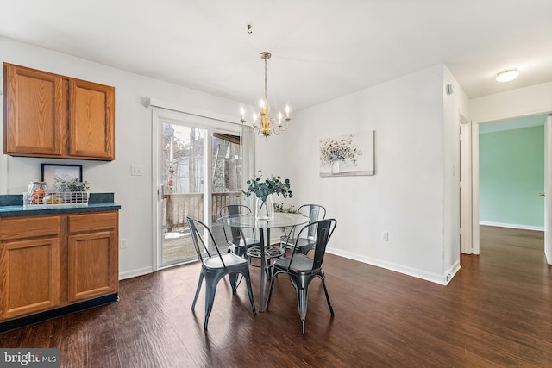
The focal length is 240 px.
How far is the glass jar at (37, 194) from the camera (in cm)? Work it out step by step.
Endpoints: (37, 181), (37, 204)
Actual span ≈ 22.2 cm
Span in pixels = 204 - 181 = 23 px
Depth = focal length * actual span / span in pixels = 240 * 22.2 / 23 = 231.7 cm
